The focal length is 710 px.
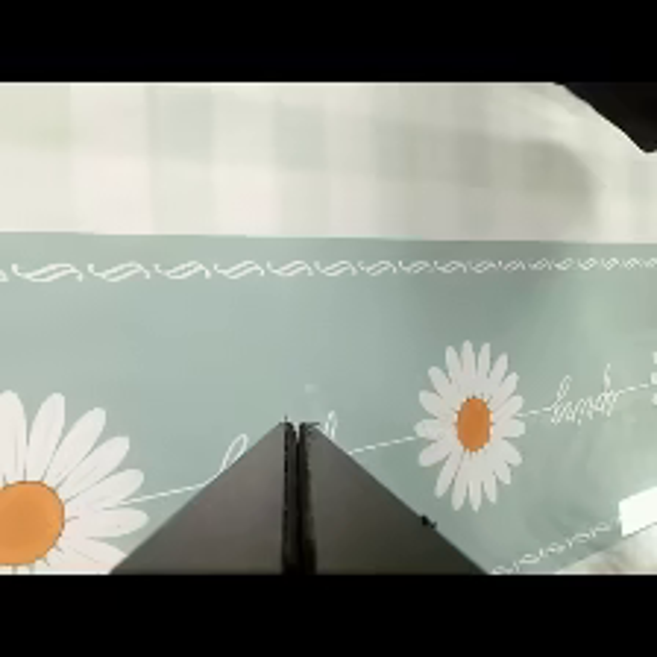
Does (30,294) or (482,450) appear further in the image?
(482,450)

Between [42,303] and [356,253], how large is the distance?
0.197 meters

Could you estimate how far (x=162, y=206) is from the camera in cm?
36.5

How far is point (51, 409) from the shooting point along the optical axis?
1.076 ft

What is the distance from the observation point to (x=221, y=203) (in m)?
0.386

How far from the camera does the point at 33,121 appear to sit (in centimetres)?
32.6

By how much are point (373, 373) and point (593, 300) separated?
0.259 m

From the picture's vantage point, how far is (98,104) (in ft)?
1.131

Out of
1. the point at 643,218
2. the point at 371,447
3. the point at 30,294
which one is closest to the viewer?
the point at 30,294

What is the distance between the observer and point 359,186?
1.465 feet

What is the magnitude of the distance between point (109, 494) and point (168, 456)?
0.035 metres

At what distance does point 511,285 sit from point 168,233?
28.4 centimetres

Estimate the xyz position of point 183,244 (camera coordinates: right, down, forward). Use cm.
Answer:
(-6.5, -5.0, 37.1)

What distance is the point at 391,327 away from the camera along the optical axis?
1.509 feet

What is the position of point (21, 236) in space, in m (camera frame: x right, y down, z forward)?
(-0.130, -0.048, 0.322)

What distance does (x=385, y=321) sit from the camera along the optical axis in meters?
0.457

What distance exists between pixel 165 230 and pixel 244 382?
0.306 ft

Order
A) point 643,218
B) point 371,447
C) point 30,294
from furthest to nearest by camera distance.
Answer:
point 643,218
point 371,447
point 30,294

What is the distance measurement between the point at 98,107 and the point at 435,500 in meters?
0.323

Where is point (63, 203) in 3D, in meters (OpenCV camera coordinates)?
(-0.115, -0.065, 0.334)

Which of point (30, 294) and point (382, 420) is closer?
point (30, 294)

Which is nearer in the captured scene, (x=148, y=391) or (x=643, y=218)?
(x=148, y=391)

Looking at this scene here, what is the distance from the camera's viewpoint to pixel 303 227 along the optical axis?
0.419 metres
